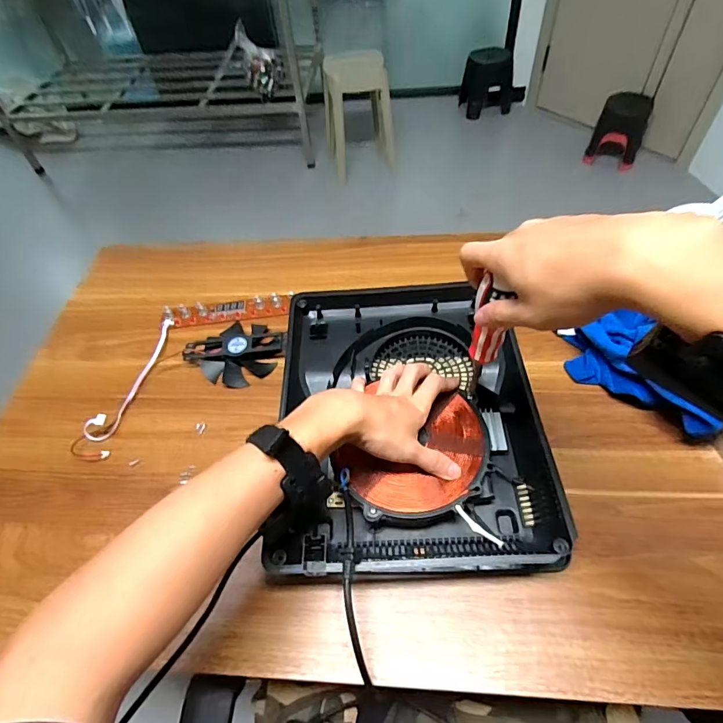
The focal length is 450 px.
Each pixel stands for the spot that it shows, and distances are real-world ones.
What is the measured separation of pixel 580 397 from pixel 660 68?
2441mm

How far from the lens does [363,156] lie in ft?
7.310

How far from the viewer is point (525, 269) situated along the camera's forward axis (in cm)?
28.1

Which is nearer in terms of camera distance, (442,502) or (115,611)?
(115,611)

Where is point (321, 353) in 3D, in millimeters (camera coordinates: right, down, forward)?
(-51, -11, 574)

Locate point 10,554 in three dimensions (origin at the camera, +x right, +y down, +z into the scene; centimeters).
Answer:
(-37.4, 20.6, 47.7)

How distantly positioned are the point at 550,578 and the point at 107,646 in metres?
0.364

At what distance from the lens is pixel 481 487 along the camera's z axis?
0.425 metres

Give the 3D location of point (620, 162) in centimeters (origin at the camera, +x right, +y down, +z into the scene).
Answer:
(128.1, -98.2, 221.1)

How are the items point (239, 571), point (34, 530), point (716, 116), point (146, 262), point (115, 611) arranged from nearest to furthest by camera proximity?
point (115, 611) → point (239, 571) → point (34, 530) → point (146, 262) → point (716, 116)

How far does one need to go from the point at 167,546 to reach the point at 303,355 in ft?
1.062

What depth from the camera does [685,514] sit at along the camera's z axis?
442mm

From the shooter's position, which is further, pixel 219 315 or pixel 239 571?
pixel 219 315

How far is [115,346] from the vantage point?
2.167ft

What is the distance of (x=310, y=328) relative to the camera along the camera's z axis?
1.929 ft

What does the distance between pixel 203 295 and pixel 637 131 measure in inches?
92.23

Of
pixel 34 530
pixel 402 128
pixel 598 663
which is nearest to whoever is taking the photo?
pixel 598 663

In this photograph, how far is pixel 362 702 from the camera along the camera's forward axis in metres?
0.512

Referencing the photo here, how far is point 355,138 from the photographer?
7.286ft

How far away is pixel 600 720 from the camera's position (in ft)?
1.557

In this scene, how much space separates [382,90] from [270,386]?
6.394ft

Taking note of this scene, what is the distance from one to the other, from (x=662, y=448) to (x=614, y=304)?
34.7cm

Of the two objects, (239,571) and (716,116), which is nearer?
(239,571)
